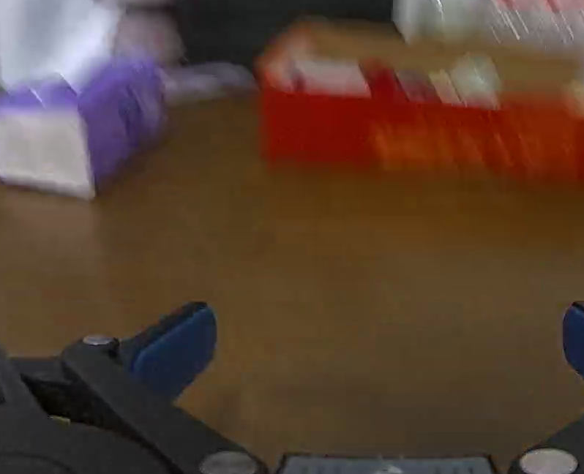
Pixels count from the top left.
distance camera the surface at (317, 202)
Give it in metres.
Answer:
Approx. 0.368 m.
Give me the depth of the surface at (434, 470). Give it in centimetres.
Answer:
Approx. 6.1 cm.
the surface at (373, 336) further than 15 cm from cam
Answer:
Yes.
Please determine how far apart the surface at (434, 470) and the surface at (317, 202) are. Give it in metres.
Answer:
Approx. 0.312 m.
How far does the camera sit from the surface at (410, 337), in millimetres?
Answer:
Approx. 255 mm.
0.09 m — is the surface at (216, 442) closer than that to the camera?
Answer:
Yes.
